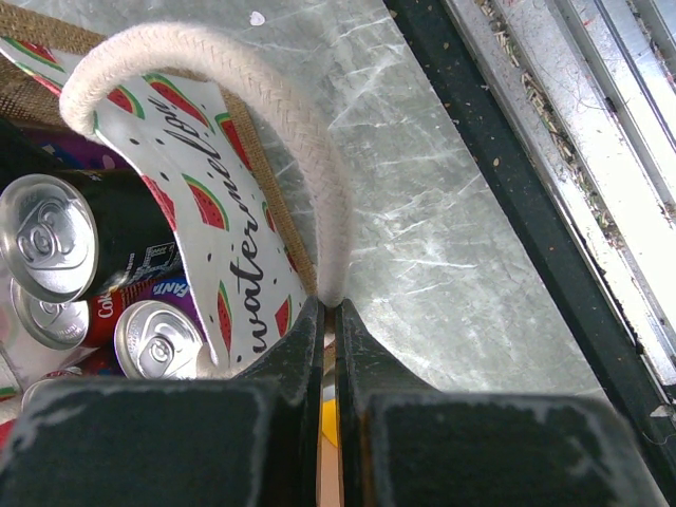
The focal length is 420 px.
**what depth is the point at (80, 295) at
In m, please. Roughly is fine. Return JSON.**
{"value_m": 0.17}

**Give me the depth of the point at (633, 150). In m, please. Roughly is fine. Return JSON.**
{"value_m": 0.23}

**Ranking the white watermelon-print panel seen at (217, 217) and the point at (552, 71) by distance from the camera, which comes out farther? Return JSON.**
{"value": "point at (552, 71)"}

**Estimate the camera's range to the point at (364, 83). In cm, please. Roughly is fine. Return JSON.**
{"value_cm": 26}

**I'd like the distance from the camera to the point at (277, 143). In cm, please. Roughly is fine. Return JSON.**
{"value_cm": 28}

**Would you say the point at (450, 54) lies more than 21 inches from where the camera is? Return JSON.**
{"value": false}

